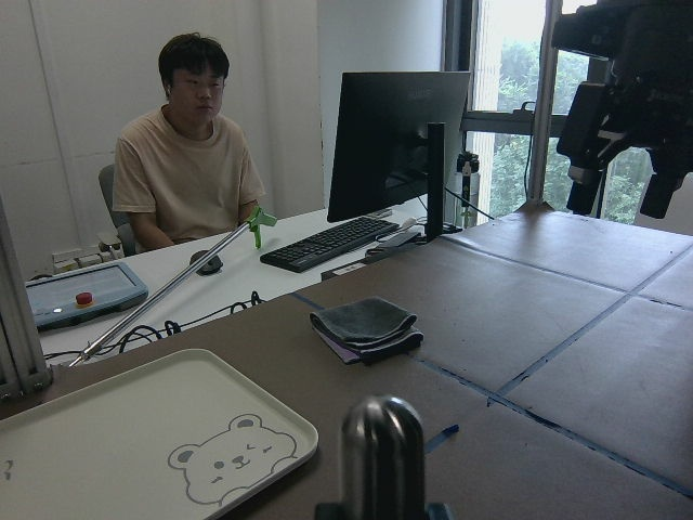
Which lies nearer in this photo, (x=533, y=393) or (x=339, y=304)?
(x=533, y=393)

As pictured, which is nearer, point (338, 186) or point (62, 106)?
point (338, 186)

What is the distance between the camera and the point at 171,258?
131.2 cm

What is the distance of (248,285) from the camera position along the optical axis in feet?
3.732

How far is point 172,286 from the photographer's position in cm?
103.6

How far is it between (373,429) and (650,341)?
2.202ft

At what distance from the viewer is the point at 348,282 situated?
0.898 metres

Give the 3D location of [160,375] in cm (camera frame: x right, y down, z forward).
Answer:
(-23.2, 14.0, 62.8)

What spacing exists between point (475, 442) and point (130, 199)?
4.232 feet

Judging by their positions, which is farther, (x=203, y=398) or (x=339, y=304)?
(x=339, y=304)

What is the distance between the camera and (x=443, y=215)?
1.264 meters

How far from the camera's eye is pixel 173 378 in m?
0.619

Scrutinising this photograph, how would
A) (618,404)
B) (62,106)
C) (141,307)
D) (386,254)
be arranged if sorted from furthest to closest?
1. (62,106)
2. (386,254)
3. (141,307)
4. (618,404)

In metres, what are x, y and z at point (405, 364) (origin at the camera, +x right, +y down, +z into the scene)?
(0.074, 0.129, 0.641)

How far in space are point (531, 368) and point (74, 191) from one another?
2.354m

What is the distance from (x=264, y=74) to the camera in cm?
259.6

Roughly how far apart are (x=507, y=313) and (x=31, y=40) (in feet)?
7.581

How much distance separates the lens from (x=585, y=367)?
62.1 cm

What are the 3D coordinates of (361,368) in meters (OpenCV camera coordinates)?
(0.018, 0.133, 0.633)

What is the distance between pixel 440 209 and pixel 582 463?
0.844 metres

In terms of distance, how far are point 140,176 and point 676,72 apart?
1393 millimetres

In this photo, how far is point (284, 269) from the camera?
48.41 inches

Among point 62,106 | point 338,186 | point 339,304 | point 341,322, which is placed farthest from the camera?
point 62,106
